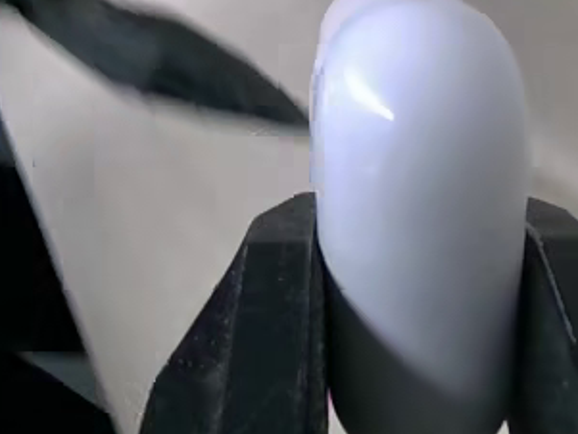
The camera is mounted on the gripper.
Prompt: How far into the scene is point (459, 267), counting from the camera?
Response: Around 6.8 centimeters.

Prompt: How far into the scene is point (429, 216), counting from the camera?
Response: Around 6.6 centimeters.

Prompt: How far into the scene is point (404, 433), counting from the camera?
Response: Around 7.5 centimeters.

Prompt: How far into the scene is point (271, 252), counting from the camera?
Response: Around 7.5 centimeters.

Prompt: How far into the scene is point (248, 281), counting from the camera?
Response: Around 7.2 centimeters.

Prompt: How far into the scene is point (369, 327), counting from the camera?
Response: Around 7.2 centimeters.

